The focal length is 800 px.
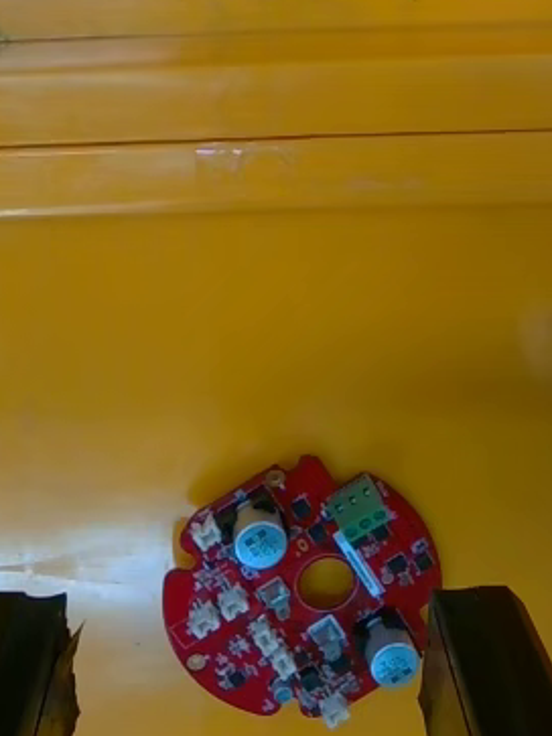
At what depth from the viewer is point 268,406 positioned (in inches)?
10.12

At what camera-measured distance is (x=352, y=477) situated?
26.8 centimetres

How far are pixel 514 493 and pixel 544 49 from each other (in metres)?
0.159

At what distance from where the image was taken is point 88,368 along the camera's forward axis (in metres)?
0.251

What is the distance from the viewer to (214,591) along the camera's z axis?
0.267 metres

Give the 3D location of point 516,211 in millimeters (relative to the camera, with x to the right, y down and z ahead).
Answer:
(70, -46, 230)

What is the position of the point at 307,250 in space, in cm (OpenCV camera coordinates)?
(0.9, -3.5, 23.5)

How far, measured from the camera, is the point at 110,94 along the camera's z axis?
0.503 ft

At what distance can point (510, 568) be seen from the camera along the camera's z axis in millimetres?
285

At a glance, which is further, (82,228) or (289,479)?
(289,479)

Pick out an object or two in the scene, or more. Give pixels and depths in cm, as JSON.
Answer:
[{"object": "round red circuit board", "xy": [305, 586], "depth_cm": 27.8}]

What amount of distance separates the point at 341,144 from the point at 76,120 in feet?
0.178

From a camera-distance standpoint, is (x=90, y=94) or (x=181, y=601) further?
(x=181, y=601)

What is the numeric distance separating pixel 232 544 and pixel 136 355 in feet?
0.211

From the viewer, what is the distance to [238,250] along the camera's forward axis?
234 mm

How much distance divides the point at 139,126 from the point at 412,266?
0.353 feet

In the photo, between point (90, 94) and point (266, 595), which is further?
point (266, 595)

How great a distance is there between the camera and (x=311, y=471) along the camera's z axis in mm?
261
